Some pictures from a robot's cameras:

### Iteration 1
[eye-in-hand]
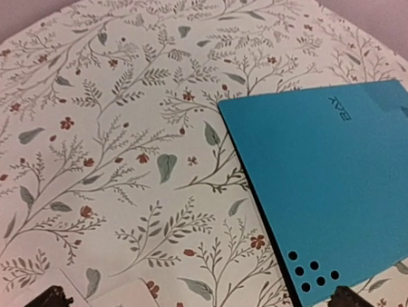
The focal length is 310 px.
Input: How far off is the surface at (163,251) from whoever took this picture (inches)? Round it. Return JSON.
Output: {"answer_in": 10}
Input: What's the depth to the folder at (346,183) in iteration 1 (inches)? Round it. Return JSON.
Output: {"answer_in": 12}

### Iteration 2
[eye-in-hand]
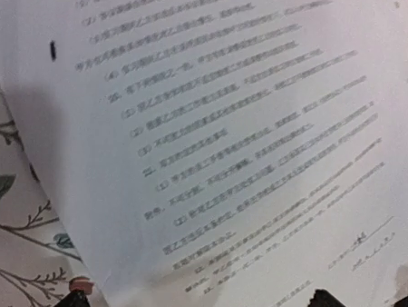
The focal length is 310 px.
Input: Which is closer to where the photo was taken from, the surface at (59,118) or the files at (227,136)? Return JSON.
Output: {"answer": "surface at (59,118)"}

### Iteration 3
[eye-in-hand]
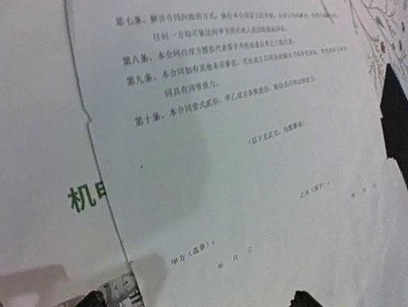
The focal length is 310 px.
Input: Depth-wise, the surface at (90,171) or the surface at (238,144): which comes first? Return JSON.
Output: {"answer": "surface at (90,171)"}
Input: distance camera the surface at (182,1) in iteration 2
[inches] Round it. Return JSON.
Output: {"answer_in": 5}

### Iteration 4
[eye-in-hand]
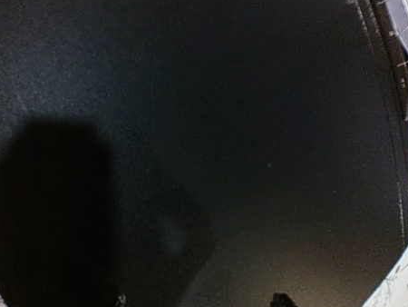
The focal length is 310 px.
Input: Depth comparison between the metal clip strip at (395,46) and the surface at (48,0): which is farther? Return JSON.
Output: {"answer": "metal clip strip at (395,46)"}

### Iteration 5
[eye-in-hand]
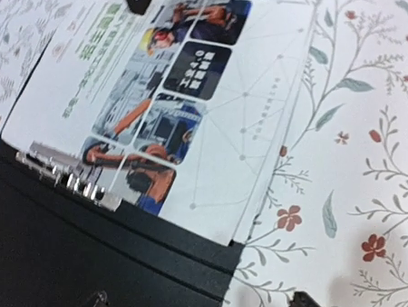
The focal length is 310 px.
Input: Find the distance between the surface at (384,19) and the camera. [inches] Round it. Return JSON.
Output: {"answer_in": 9}
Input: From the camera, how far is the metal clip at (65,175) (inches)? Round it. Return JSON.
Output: {"answer_in": 10}
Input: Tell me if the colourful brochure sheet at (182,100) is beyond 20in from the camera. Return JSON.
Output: {"answer": false}
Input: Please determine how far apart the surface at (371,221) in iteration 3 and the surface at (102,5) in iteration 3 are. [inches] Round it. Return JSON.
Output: {"answer_in": 11}
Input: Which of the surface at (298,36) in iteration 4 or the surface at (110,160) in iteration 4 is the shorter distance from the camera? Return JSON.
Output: {"answer": "surface at (110,160) in iteration 4"}
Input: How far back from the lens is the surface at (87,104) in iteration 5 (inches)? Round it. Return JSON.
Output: {"answer_in": 11}
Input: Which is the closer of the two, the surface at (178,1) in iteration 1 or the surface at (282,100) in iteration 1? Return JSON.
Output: {"answer": "surface at (282,100) in iteration 1"}
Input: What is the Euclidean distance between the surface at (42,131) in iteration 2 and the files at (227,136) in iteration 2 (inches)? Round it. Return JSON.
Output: {"answer_in": 3}
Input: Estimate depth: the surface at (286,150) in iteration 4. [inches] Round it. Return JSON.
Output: {"answer_in": 5}
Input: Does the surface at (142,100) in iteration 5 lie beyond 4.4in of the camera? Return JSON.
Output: {"answer": true}
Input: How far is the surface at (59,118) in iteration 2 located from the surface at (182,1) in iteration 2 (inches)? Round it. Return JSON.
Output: {"answer_in": 3}
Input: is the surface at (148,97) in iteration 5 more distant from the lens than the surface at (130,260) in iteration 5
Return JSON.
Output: {"answer": true}
